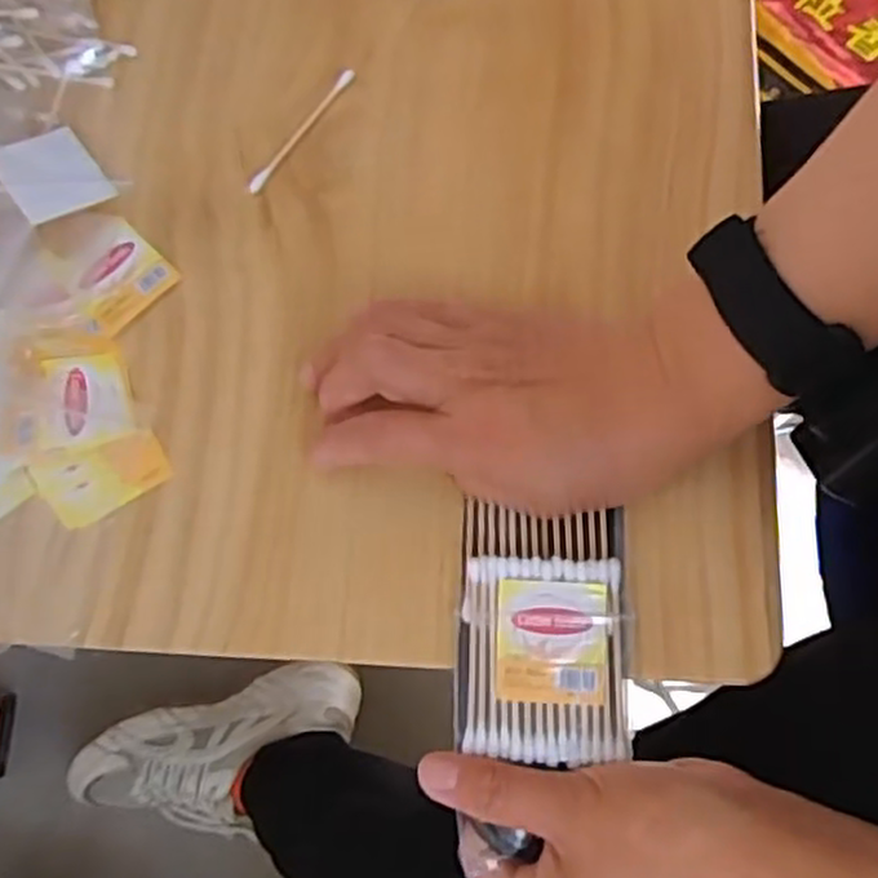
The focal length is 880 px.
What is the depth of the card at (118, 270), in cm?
38.0
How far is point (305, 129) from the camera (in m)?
0.384
